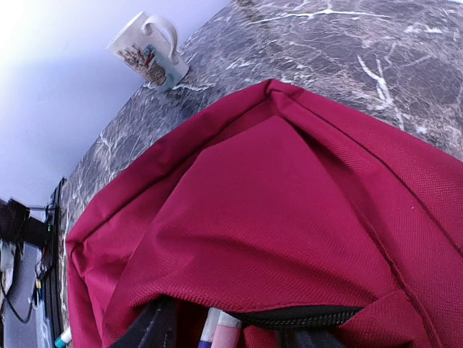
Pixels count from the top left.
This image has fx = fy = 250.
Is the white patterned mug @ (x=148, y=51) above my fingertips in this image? Yes.
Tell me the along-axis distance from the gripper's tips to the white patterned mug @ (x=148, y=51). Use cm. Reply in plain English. The white patterned mug @ (x=148, y=51) lies ahead of the gripper tips, along the gripper axis, by 35.0 cm.
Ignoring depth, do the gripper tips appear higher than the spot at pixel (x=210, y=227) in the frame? No.
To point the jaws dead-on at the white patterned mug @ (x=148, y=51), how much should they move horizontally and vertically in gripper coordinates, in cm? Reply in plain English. To line the gripper up with the white patterned mug @ (x=148, y=51) in its own frame, it should move 12.7 cm left and 11.4 cm up.
